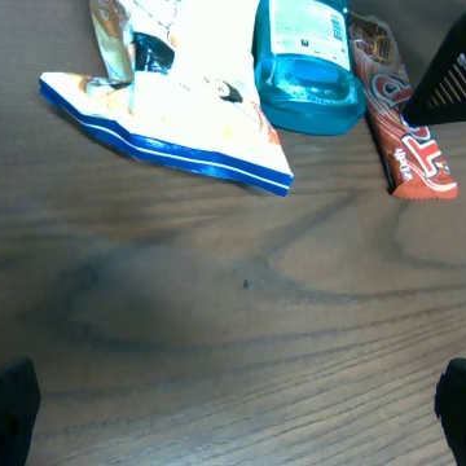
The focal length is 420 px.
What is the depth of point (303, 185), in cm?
27.7
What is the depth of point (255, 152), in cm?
23.7
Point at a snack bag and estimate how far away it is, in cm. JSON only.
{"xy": [171, 110], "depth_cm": 21.6}
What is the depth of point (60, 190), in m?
0.23
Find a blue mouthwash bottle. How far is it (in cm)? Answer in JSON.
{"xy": [312, 96], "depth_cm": 26.5}
